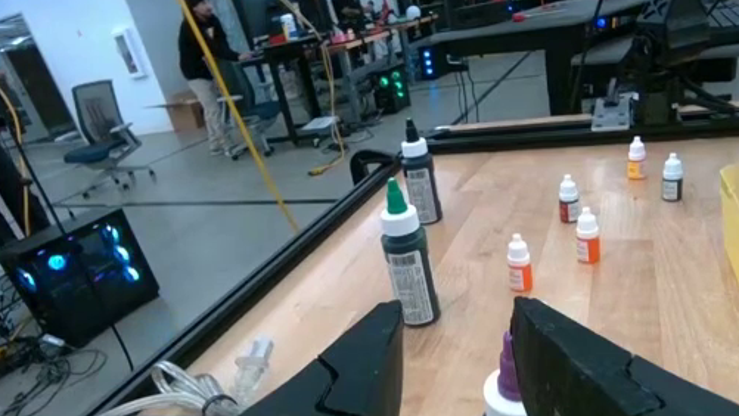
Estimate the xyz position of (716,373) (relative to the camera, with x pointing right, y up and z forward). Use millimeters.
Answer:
(211, -101, 268)

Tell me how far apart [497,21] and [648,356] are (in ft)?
3.65

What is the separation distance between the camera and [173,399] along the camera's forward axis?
33.7 centimetres

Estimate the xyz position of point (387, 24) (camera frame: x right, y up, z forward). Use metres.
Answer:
(0.155, 1.515, 4.001)

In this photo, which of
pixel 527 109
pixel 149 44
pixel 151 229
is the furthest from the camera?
pixel 149 44

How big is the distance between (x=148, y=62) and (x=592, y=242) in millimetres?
5677

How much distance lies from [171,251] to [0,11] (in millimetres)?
4014

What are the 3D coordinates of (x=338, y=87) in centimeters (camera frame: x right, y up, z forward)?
(-25.7, 103.5, 420.2)

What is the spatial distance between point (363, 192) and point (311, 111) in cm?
365.8

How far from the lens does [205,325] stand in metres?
0.42

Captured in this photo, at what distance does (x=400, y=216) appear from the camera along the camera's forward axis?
353mm

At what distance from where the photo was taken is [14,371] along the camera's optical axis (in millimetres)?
2112

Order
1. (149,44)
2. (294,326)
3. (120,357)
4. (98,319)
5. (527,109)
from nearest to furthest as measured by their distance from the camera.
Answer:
(294,326) → (120,357) → (98,319) → (527,109) → (149,44)

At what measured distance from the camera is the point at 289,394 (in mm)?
64

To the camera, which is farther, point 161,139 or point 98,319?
point 161,139

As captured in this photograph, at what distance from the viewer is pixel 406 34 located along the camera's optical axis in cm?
430.8

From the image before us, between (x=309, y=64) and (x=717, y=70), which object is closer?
(x=717, y=70)

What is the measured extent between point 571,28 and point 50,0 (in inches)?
224.66

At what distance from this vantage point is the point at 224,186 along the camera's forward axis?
387.5 centimetres

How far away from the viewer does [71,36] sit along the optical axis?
5.20 m

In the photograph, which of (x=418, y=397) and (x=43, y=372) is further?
(x=43, y=372)

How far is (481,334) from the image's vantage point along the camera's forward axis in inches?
13.97

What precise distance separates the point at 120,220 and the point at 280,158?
2025 mm
